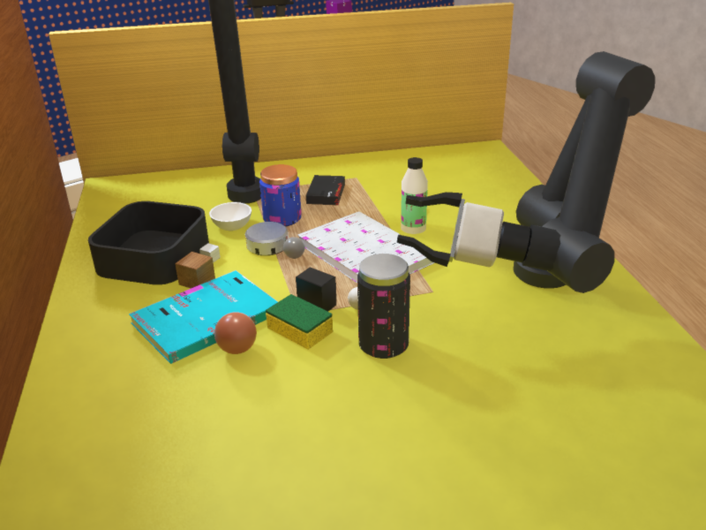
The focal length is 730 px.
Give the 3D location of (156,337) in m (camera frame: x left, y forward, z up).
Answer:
(0.318, 1.179, -0.118)

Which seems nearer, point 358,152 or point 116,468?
point 116,468

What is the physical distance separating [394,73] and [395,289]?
2.871 ft

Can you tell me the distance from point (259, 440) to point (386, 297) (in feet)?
0.91

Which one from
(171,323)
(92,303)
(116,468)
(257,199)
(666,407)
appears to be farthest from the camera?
(257,199)

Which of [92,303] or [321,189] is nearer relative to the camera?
[92,303]

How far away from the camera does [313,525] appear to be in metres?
0.88

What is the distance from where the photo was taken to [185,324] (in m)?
1.21

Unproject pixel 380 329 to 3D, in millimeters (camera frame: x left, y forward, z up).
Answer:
(-43, 1116, -99)

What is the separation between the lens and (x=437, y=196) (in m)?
1.15

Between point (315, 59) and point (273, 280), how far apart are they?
25.51 inches

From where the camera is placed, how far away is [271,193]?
1.49m

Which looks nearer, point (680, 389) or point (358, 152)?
point (680, 389)

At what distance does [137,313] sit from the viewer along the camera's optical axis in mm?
1240

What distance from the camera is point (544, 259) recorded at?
1103 millimetres

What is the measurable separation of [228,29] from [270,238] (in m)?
0.41

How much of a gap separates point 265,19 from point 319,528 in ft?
3.93

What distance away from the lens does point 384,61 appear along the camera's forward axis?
5.817ft

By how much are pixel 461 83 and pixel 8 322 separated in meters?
1.19

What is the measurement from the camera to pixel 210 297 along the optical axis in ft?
4.19

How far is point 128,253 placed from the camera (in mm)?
1328

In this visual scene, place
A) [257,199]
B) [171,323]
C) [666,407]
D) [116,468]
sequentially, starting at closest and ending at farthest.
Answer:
[116,468], [666,407], [171,323], [257,199]

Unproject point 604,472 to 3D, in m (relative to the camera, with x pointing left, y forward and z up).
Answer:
(-0.326, 0.944, -0.268)
